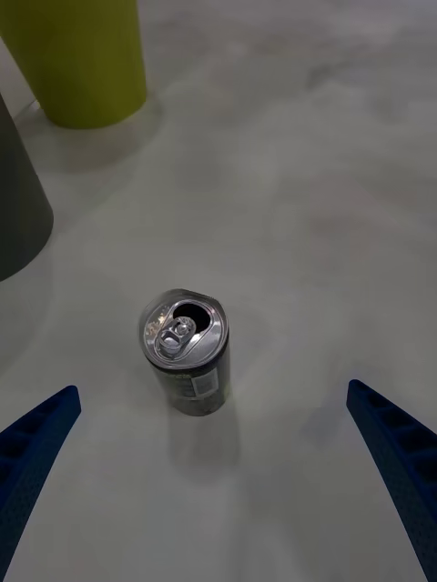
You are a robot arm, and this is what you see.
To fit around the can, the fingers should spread 2 inches.
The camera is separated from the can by 8 inches.
